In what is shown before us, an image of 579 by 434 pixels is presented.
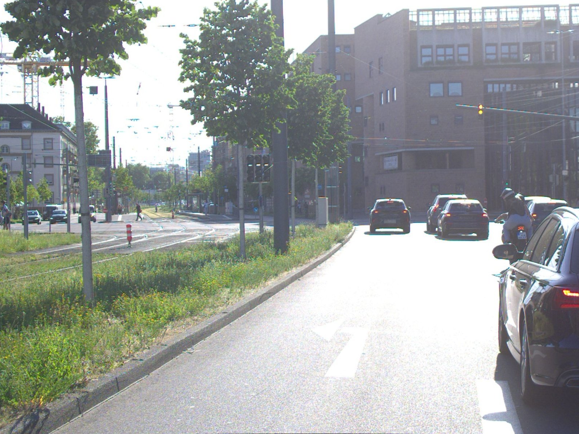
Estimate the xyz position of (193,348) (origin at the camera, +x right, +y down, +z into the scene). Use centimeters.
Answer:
(-93, 126, 1200)

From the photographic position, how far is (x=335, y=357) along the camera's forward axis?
467 inches

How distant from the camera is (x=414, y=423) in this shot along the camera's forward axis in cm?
848

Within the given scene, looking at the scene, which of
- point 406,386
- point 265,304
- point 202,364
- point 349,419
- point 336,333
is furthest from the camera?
point 265,304

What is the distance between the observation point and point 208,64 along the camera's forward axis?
84.2ft

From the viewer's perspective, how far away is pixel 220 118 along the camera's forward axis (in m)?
25.0

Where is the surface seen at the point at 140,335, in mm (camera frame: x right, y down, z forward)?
(-1513, 1200, 12657)

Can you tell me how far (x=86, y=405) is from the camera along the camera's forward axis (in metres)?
8.47

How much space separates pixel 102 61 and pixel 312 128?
22.9 meters

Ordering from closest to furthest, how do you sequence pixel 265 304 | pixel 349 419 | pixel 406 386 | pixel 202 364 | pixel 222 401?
pixel 349 419, pixel 222 401, pixel 406 386, pixel 202 364, pixel 265 304

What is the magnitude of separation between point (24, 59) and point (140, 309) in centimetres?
323

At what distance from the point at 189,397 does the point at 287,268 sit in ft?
43.7

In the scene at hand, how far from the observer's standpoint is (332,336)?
13.8 metres

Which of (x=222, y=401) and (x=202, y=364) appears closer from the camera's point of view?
(x=222, y=401)

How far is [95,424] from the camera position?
8450 millimetres

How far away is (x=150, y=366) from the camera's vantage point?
10.4 m

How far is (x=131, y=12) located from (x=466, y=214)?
109 feet

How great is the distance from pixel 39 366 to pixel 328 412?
95.9 inches

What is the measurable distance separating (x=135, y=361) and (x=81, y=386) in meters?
2.70

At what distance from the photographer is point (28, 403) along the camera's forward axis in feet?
26.5

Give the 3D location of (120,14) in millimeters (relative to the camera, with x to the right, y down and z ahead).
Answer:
(-1962, -2336, 14429)

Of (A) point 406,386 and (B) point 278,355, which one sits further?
(B) point 278,355

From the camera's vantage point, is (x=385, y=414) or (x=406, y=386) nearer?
(x=385, y=414)
